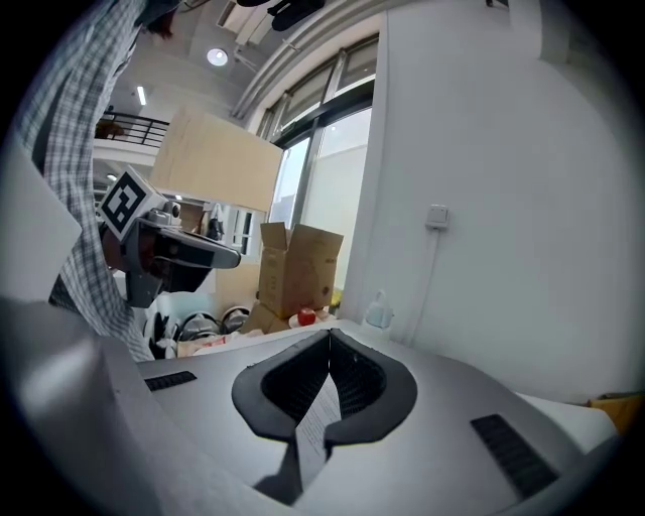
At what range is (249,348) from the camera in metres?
0.367

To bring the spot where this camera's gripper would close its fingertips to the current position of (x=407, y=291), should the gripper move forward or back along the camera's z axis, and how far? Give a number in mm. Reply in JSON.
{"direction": "forward", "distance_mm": 461}

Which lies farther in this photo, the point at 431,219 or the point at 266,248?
the point at 266,248

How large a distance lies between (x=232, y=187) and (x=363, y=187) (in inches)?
40.44

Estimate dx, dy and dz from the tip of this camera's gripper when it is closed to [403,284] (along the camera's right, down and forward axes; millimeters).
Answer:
(314, 62, 475)

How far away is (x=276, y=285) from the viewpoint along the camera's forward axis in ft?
2.191

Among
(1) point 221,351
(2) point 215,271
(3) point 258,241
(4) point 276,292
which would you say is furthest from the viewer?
(3) point 258,241

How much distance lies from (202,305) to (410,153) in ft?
5.678

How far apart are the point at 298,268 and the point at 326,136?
64.09 inches

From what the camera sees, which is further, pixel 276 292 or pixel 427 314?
pixel 276 292

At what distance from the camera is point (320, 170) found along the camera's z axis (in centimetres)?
146.5

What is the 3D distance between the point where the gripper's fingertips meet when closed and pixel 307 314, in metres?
0.557

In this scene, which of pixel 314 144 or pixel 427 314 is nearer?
pixel 427 314

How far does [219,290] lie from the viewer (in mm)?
1123

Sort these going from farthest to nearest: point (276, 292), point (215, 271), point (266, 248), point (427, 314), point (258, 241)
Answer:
point (258, 241) > point (215, 271) > point (266, 248) > point (276, 292) > point (427, 314)

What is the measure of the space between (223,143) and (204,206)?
3.479 m

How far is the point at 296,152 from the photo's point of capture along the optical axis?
183.7cm

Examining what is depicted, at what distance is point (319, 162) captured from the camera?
4.891 ft

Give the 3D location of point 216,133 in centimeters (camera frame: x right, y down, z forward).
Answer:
(-85.7, -94.2, 81.6)

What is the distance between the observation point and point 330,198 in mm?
1341

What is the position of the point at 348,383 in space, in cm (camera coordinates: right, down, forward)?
(1.3, 8.1, 8.0)

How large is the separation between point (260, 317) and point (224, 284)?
68.7 centimetres

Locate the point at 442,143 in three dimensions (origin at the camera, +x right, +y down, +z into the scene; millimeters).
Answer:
(485, -479, 464)

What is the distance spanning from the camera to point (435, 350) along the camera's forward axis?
0.456m

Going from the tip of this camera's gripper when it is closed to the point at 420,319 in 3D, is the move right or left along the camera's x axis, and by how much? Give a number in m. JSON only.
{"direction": "right", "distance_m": 0.368}

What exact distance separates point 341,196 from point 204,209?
387.1 cm

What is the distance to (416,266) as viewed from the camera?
0.551m
